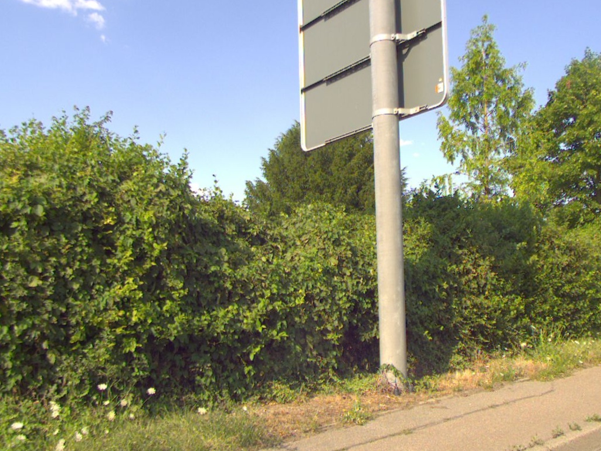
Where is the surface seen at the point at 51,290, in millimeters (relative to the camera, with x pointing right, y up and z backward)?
(-1907, -479, -4407)

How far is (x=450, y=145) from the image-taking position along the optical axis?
18658 millimetres

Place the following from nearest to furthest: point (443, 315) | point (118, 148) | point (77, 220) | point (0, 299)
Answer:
point (0, 299) < point (77, 220) < point (118, 148) < point (443, 315)

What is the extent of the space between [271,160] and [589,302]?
12.2 metres

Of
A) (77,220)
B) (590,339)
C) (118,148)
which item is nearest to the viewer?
(77,220)

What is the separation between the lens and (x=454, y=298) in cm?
798

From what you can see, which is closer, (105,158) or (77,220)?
(77,220)

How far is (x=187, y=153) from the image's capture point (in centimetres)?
669

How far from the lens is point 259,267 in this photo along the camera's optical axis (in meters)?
5.88

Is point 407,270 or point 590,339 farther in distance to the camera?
point 590,339

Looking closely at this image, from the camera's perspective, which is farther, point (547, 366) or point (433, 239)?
point (433, 239)

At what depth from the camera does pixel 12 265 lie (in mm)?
4476

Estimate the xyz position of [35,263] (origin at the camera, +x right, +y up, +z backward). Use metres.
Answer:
(-2.06, -0.28, -4.49)

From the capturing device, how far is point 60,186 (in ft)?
15.9

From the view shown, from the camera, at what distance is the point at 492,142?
1793 cm

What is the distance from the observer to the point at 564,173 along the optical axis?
892 inches

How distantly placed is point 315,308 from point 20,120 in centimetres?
349

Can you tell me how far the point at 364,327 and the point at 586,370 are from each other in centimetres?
311

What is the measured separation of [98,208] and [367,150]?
1456cm

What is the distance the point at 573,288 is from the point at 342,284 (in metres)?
5.33

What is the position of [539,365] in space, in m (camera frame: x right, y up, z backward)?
(3.15, -1.77, -7.62)

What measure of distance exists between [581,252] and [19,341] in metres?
8.99

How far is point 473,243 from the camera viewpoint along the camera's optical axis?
28.1ft
